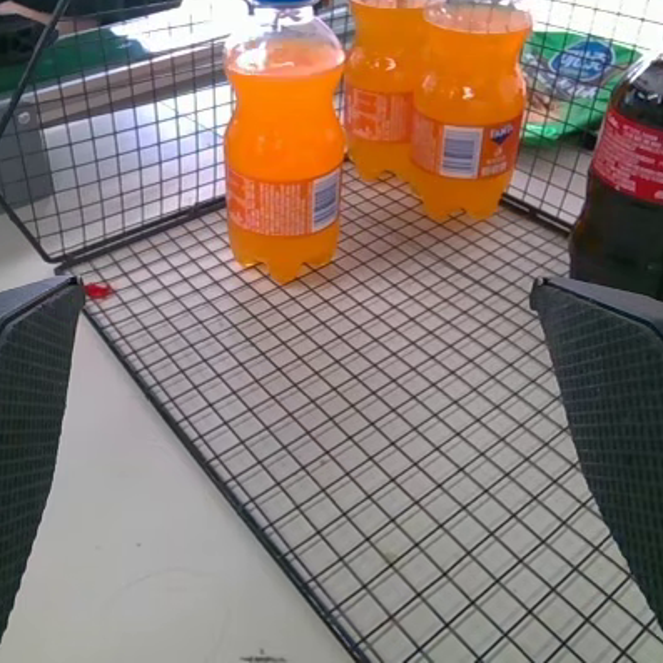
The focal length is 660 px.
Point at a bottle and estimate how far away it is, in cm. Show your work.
Location: (286, 57)
Opposite edges: (231, 119), (338, 119)
Size in the image = 338 - 231 = 107 px
Actual size ≈ 5.2 cm
Depth = focal length * actual size / size in the image = 660 * 5.2 / 107 = 32.1 cm
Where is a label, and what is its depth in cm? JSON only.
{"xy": [653, 166], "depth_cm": 27.8}
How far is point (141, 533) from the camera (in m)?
0.246
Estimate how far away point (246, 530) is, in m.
0.246
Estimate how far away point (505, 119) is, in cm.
36.6
